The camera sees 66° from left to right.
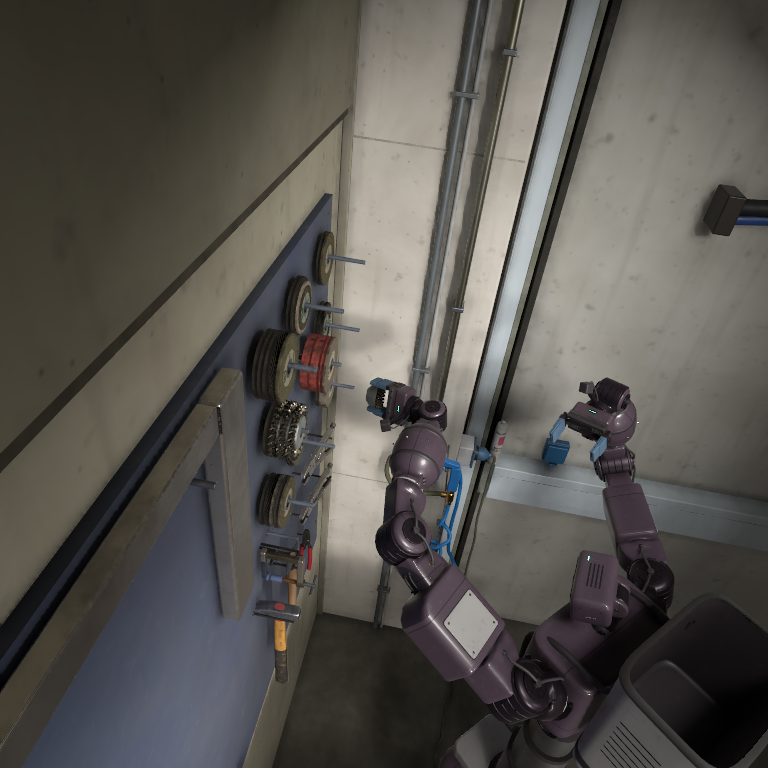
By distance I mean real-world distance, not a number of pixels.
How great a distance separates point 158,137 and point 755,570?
8.906ft

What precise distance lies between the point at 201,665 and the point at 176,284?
0.718 metres

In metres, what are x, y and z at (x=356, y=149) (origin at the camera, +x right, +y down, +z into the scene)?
(-0.071, -0.604, 1.521)

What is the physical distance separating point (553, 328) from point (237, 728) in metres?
1.448

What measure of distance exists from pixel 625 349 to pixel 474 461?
0.678 meters

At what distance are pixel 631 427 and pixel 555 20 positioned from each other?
3.165ft

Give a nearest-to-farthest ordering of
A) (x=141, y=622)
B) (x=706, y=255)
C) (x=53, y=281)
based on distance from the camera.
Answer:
(x=53, y=281) < (x=141, y=622) < (x=706, y=255)

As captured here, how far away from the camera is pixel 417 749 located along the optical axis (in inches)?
93.53

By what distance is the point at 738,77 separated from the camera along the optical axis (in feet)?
4.714

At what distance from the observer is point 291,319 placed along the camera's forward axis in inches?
45.12

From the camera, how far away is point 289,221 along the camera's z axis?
117.2 cm

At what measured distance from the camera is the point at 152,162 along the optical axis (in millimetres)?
581

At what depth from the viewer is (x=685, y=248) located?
1.698m

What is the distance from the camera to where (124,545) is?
1.983 feet

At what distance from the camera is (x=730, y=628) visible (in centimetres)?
120.1

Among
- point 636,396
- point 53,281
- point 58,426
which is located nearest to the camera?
point 53,281

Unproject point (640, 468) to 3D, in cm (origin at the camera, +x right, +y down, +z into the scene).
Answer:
(95.5, 31.5, 219.7)

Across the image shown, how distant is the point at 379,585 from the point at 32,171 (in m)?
2.394

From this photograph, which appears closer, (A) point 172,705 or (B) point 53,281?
(B) point 53,281

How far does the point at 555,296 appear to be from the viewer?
185.1cm

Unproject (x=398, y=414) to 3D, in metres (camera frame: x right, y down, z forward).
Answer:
(0.037, 0.078, 1.511)

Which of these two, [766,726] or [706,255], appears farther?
[706,255]

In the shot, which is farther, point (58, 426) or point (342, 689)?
point (342, 689)
